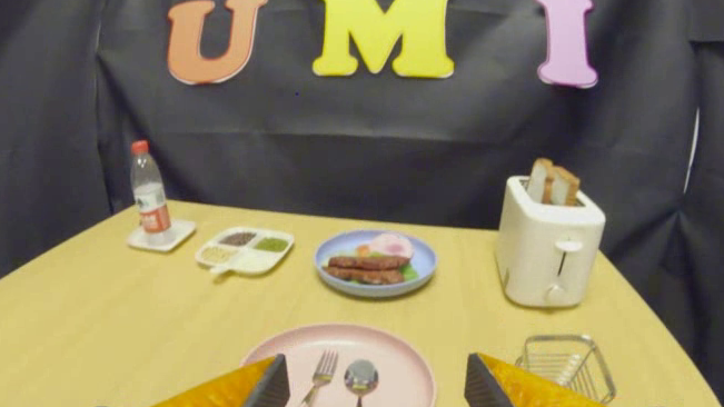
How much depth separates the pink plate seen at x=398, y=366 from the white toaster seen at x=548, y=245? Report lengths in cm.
7.4 cm.
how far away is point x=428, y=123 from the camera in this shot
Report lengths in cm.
83.1 cm.
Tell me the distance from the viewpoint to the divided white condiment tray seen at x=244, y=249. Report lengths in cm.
59.7 cm.
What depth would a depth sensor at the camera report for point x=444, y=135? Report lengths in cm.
83.0 cm.
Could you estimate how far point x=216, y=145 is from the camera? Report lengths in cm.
90.9 cm.
